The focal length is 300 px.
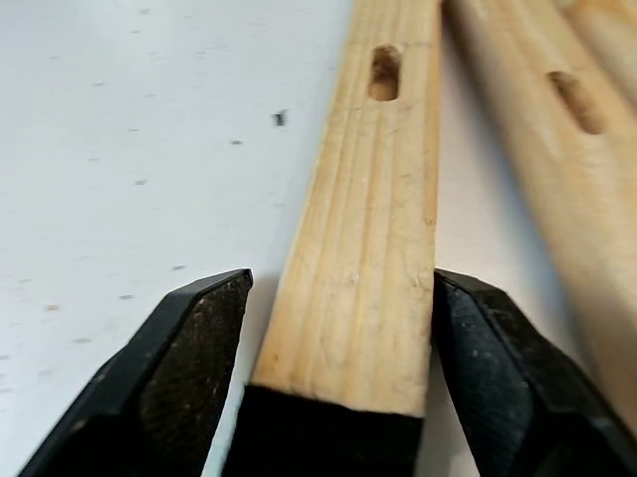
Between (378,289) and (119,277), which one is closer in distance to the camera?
(378,289)

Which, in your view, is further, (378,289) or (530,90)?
(530,90)

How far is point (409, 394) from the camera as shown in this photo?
0.227 ft

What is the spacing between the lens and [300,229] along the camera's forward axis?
0.096 m

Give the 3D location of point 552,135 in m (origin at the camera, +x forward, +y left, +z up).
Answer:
(0.100, -0.074, 0.041)

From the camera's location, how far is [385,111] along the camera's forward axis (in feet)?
0.350

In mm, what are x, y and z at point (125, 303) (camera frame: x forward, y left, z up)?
(104, 70, -16)

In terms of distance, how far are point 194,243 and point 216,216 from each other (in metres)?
0.013

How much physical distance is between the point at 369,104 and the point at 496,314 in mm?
81

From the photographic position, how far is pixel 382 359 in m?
0.072

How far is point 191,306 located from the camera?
66mm

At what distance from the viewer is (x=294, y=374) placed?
7.7 cm

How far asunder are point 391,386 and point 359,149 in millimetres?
72

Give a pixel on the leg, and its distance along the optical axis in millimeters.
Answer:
[369, 228], 88 millimeters

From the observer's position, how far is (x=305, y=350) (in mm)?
79

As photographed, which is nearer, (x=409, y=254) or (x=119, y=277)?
(x=409, y=254)

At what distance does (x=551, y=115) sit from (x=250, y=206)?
0.111 m

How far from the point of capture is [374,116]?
0.343ft
